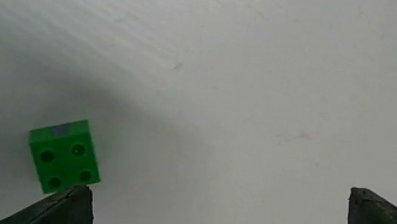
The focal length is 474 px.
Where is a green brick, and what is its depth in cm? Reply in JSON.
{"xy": [65, 157], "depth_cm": 25.3}
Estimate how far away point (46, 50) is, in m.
0.246
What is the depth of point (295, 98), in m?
0.308
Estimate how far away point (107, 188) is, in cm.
28.9
